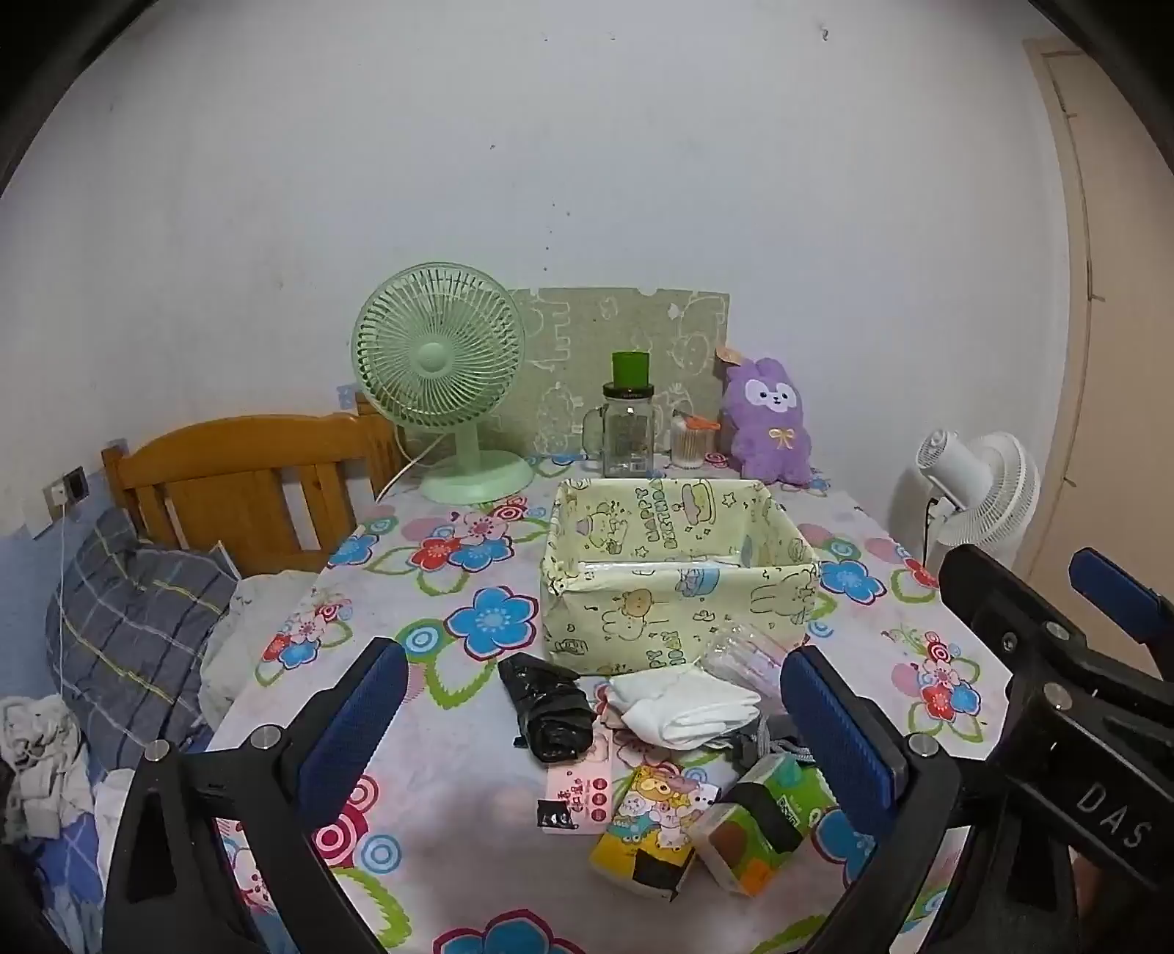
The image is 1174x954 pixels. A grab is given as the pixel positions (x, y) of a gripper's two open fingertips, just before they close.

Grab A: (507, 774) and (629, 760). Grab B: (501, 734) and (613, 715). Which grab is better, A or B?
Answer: B

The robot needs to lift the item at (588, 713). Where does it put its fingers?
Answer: [[513, 735], [601, 713]]

